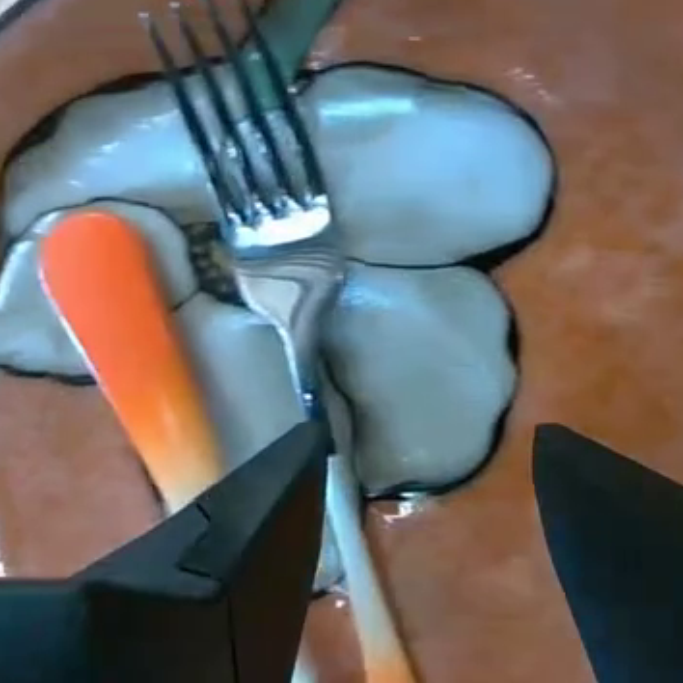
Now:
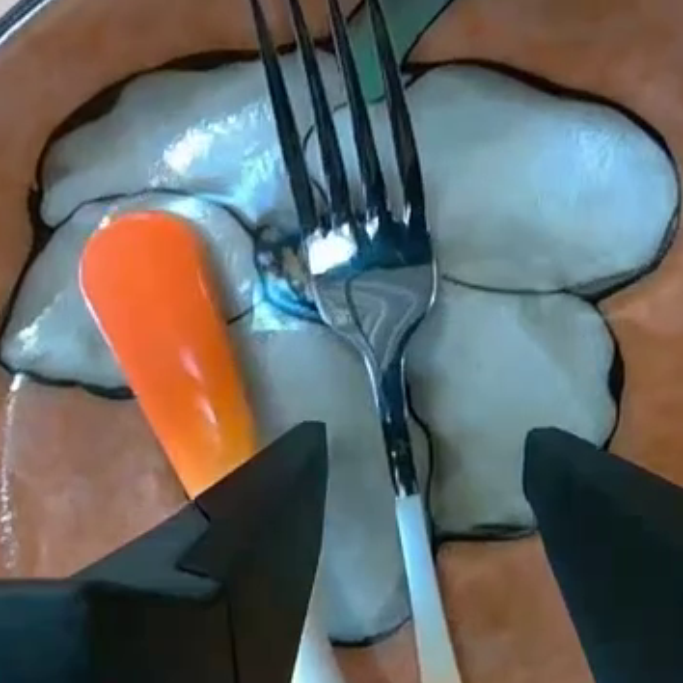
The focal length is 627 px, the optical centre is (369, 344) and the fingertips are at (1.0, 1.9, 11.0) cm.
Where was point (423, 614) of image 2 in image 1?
[356, 578]
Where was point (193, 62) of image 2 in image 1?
[119, 86]
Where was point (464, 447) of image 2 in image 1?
[382, 414]
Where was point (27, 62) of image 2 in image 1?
out of view
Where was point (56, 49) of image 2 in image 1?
[0, 85]
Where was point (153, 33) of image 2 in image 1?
[81, 63]
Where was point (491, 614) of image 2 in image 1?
[416, 571]
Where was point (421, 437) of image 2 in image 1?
[344, 406]
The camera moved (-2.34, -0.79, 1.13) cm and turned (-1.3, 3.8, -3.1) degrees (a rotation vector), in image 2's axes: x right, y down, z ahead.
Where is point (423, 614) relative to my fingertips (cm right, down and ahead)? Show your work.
Same point in image 1: (356, 578)
Lens distortion: small
With the camera's turn undone = (356, 578) rotated by (1.3, -3.8, 3.1) degrees = (302, 561)
Parallax in x = 302 - 423 = -121 px
Pixels from centre = 302 - 369 = -67 px
Depth = (focal length · move right - pixels from centre · move ahead) / parallax = (627 · (-2.34) - (-67) · 1.13) / (-121) = (-1467.18 - (-75.71)) / (-121) = -1391.47 / (-121) = 11.5 cm
Right of the camera = (x - centre x) · depth / focal length = (423 - 369) · 11.5 / 627 = 1.0 cm
Down from the camera = (y - centre y) · depth / focal length = (614 - 344) · 11.5 / 627 = 5.0 cm
Offset = (right, down, depth) - fingertips = (1.0, 5.0, 11.5) - (1.0, 1.9, 11.0) = (0.0, 3.1, 0.5) cm
Between the fingers? no
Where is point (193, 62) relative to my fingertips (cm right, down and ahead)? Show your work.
Same point in image 1: (119, 86)
Lens distortion: small
With the camera's turn undone = (119, 86) rotated by (1.3, -3.8, 3.1) degrees = (82, 47)
Parallax in x = 82 - 193 = -111 px
Pixels from centre = 82 - 369 = -287 px
Depth = (focal length · move right - pixels from centre · move ahead) / parallax = (627 · (-2.34) - (-287) · 1.13) / (-111) = (-1467.18 - (-324.31)) / (-111) = -1142.87 / (-111) = 10.3 cm
Right of the camera = (x - centre x) · depth / focal length = (193 - 369) · 10.3 / 627 = -2.9 cm
Down from the camera = (y - centre y) · depth / focal length = (62 - 344) · 10.3 / 627 = -4.6 cm
Offset = (right, down, depth) - fingertips = (-2.9, -4.6, 10.3) - (1.0, 1.9, 11.0) = (-3.9, -6.5, -0.7) cm
Between the fingers? no
